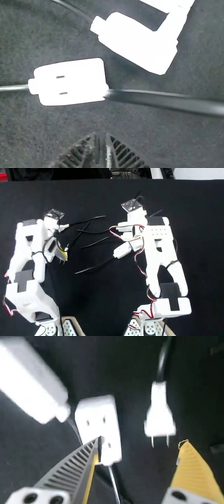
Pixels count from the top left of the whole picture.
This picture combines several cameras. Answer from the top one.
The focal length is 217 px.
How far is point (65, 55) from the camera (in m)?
0.163
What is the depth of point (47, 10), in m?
0.153
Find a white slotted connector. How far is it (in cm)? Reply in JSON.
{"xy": [69, 82], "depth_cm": 15.1}
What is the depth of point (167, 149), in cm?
19.0
